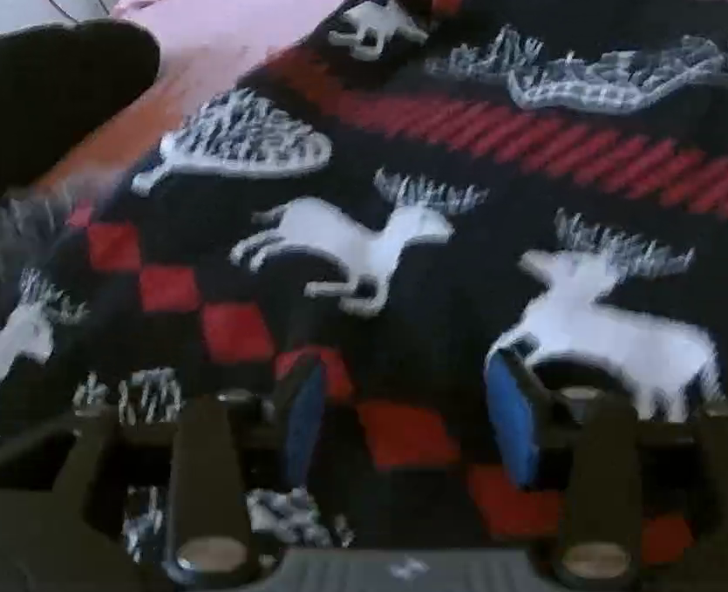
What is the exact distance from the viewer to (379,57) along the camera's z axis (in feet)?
0.861

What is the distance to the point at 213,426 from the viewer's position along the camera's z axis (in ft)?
0.288

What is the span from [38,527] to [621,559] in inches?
2.39

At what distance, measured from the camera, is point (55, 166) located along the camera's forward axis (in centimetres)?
34.9

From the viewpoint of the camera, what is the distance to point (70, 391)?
0.647 feet

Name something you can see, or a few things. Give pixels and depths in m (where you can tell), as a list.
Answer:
- small black knitted sweater (506, 196)
- pink bed sheet (245, 4): 0.451 m

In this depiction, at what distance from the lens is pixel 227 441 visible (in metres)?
0.084

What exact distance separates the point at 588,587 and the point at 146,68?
399 mm

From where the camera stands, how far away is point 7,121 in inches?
11.94

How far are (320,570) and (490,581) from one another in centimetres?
1.6

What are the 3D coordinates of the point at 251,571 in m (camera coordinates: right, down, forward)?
(-0.012, 0.028, 0.061)

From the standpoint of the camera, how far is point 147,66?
378mm

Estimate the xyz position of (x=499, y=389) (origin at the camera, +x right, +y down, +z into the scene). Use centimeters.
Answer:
(2.5, 1.7, 11.7)

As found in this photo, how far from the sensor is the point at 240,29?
1.343ft
